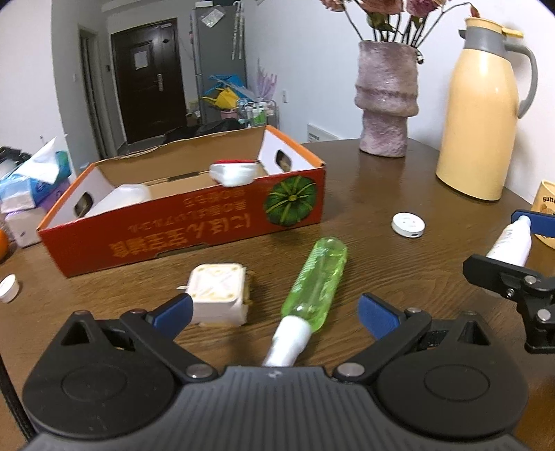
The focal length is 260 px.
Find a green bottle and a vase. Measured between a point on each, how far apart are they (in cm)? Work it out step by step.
Green bottle: pixel (305, 309), depth ≈ 16.8 cm
Vase: pixel (388, 72), depth ≈ 37.6 cm
Gap across the image ≈ 38.7 cm
Depth gap = 37.6 - 16.8 = 20.8 cm
Total distance = √(gap across the image² + depth gap²) = √(38.7² + 20.8²) = 43.9 cm
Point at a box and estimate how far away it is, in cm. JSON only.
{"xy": [189, 210], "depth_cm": 23.6}
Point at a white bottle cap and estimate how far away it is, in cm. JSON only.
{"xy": [407, 224], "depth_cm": 27.2}
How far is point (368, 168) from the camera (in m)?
0.435
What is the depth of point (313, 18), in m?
0.987
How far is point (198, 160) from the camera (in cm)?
42.7
